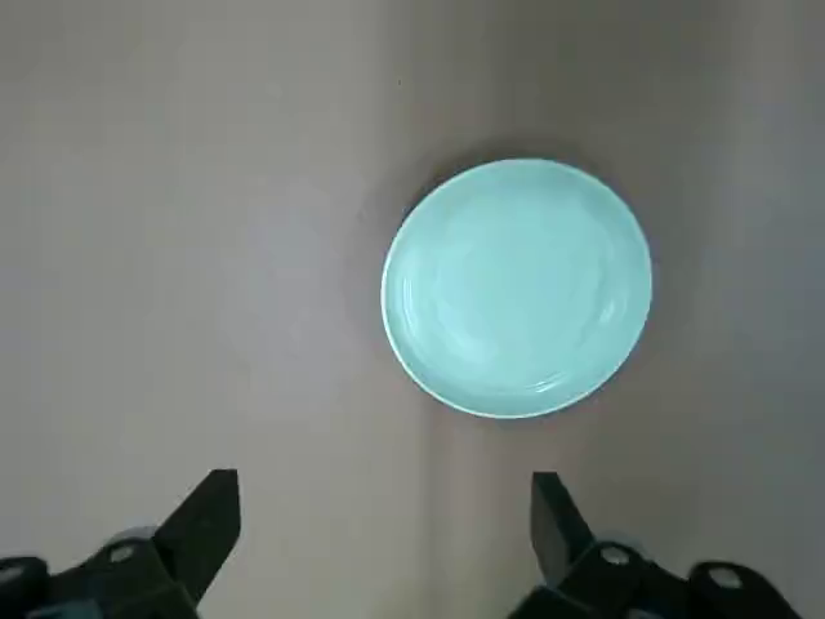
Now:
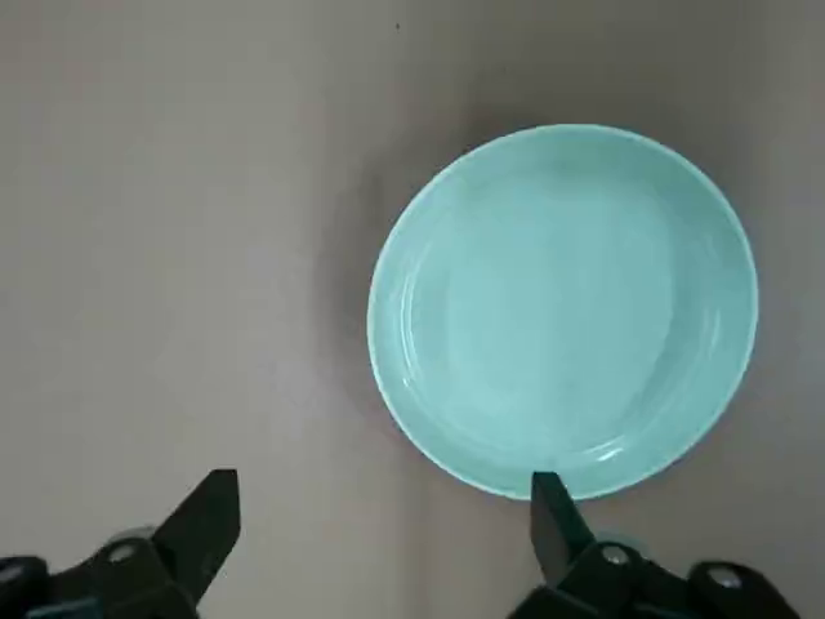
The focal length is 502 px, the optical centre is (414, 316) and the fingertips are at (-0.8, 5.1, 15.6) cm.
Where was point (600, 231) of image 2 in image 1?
[545, 232]
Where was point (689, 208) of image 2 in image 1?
[605, 216]
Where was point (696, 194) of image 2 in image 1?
[609, 207]
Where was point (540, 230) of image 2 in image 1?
[504, 231]
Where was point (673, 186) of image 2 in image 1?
[594, 201]
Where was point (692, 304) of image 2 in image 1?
[609, 281]
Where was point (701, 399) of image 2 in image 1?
[616, 344]
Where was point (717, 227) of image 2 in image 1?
[624, 230]
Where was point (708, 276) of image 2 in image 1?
[618, 263]
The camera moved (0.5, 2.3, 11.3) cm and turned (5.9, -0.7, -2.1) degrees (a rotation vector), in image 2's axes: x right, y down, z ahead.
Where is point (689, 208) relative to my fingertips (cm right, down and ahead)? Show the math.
In image 1: (605, 216)
Lens distortion: small
Corrected for the turn = (605, 216) rotated by (-5.9, 0.7, 2.1) degrees = (612, 276)
Parallax in x = 612 - 689 = -77 px
Pixels from centre = 612 - 414 = 198 px
Depth = (focal length · move right - pixels from centre · move ahead) / parallax = (502 · 0.5 - 198 · 11.3) / (-77) = (251 - 2237.4) / (-77) = -1986.4 / (-77) = 25.8 cm
Right of the camera = (x - centre x) · depth / focal length = (689 - 414) · 25.8 / 502 = 14.1 cm
Down from the camera = (y - centre y) · depth / focal length = (208 - 316) · 25.8 / 502 = -5.6 cm
From the fingertips = (right, down, depth) - fingertips = (14.1, -5.6, 25.8) - (-0.8, 5.1, 15.6) = (14.9, -10.7, 10.2) cm
Would the fingertips close on that exact spot? no
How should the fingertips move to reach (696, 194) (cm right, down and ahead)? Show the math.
In image 1: (609, 207)
Lens distortion: small
Corrected for the turn = (609, 207) rotated by (-5.9, 0.7, 2.1) degrees = (616, 267)
Parallax in x = 616 - 696 = -80 px
Pixels from centre = 616 - 414 = 202 px
Depth = (focal length · move right - pixels from centre · move ahead) / parallax = (502 · 0.5 - 202 · 11.3) / (-80) = (251 - 2282.6) / (-80) = -2031.6 / (-80) = 25.4 cm
Right of the camera ≈ 14.4 cm
Down from the camera ≈ -6.3 cm
From the fingertips = (right, down, depth) - fingertips = (14.4, -6.3, 25.4) - (-0.8, 5.1, 15.6) = (15.2, -11.4, 9.8) cm
Would the fingertips close on that exact spot? no
